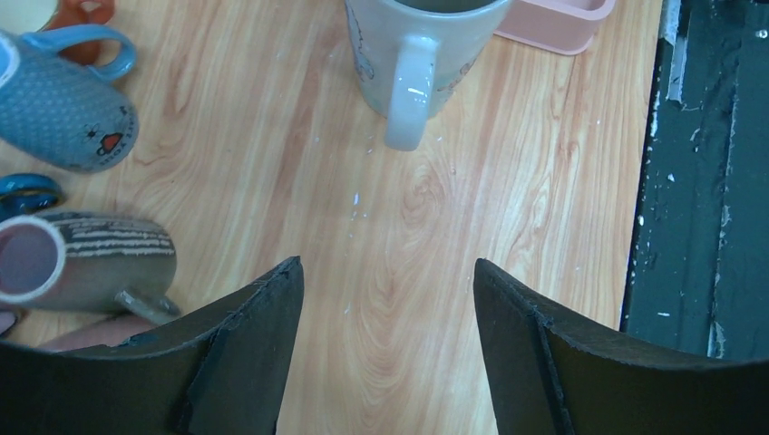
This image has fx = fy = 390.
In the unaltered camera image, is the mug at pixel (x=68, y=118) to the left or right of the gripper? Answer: Left
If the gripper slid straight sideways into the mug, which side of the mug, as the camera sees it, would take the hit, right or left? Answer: Right
